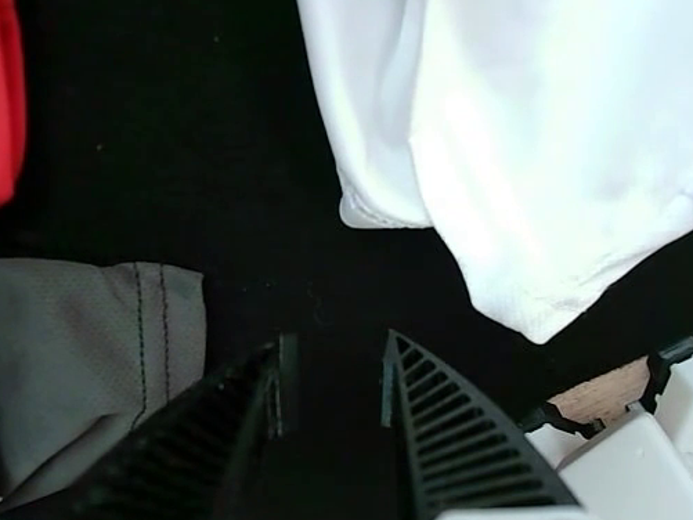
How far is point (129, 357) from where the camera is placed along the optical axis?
0.190 meters

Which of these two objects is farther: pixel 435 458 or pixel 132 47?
pixel 132 47

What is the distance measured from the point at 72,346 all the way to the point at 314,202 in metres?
0.082

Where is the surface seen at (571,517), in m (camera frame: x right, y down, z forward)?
(0.028, 0.032, 0.078)

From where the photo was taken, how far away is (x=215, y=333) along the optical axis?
20.4 centimetres

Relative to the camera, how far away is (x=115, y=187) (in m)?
0.178

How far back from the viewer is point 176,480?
8.8 cm

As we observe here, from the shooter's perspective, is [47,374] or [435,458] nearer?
[435,458]

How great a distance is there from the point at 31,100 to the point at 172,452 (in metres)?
0.117

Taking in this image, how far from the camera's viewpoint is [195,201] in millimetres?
182

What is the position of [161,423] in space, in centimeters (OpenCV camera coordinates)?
(-2.8, 2.5, 9.7)

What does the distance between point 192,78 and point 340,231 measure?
62 mm

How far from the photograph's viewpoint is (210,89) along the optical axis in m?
0.167

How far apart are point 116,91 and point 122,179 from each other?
2.4 cm

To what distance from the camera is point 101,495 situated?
84mm

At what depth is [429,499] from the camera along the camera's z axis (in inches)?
3.33

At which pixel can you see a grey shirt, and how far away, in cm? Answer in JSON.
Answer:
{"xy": [47, 364], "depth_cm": 18.6}
